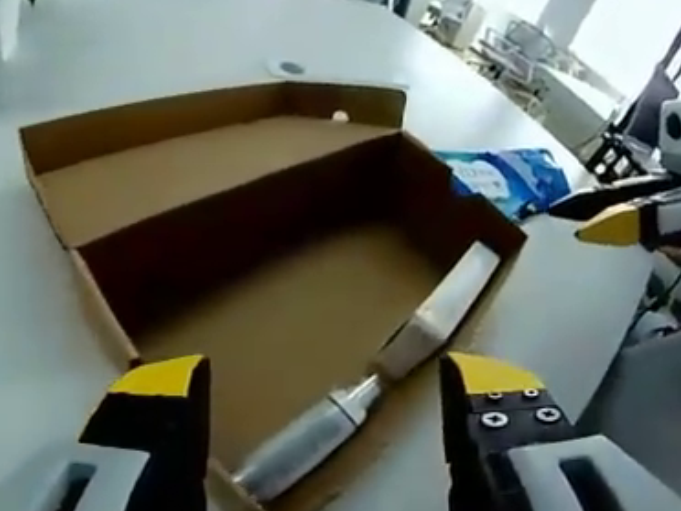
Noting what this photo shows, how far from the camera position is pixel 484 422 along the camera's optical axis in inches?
3.22

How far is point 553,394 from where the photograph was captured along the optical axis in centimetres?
32.1

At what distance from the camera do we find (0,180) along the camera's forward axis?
0.231 metres

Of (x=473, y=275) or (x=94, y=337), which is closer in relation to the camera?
(x=94, y=337)

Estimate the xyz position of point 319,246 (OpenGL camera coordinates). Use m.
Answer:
(-0.018, 0.008, -0.331)

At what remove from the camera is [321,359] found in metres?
0.263

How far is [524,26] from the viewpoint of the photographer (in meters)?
3.415

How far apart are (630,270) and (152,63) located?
2.771 ft

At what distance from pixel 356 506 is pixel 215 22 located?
0.711m

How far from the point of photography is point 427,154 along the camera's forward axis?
1.078ft

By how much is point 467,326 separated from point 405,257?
123 mm

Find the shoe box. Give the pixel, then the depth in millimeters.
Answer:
[279, 286], 290 millimeters

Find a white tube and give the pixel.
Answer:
(304, 442)

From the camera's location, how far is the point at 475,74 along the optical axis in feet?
3.178

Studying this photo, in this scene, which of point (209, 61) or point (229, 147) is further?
point (209, 61)

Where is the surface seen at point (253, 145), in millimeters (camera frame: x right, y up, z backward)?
(-69, 86, -292)

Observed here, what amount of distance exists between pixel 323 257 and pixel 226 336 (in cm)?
11.3

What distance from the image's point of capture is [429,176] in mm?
337

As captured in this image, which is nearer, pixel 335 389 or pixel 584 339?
pixel 335 389
